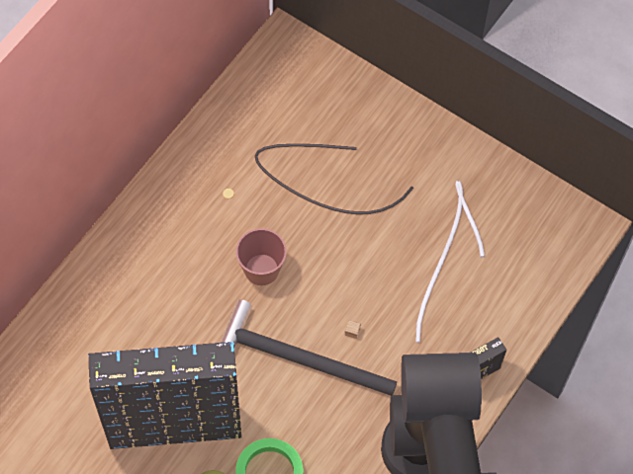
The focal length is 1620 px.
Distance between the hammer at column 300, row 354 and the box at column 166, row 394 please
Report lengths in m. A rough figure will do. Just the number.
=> 0.3
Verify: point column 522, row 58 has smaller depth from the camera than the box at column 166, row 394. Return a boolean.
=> false
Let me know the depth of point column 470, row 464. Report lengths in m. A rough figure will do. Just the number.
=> 2.2
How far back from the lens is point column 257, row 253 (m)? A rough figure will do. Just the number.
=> 2.7
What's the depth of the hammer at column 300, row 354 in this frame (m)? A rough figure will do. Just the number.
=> 2.6
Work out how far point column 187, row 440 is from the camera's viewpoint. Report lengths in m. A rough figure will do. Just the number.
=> 2.5
